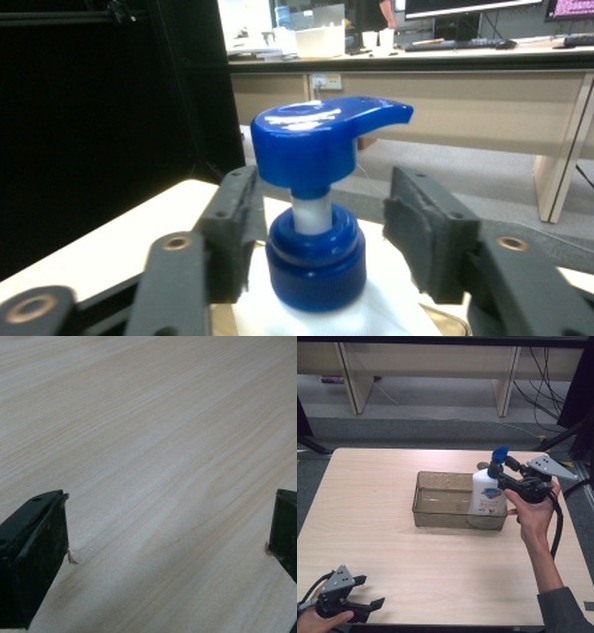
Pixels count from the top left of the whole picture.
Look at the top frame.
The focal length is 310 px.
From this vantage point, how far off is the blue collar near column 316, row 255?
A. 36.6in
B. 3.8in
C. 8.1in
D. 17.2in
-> B
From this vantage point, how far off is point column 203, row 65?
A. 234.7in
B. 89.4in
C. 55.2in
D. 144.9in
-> C
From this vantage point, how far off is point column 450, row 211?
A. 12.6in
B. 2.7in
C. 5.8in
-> B
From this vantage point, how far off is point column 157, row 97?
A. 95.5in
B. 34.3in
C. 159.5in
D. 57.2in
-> D
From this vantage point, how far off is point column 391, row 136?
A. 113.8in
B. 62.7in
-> B
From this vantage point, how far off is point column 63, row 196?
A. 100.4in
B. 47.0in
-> B
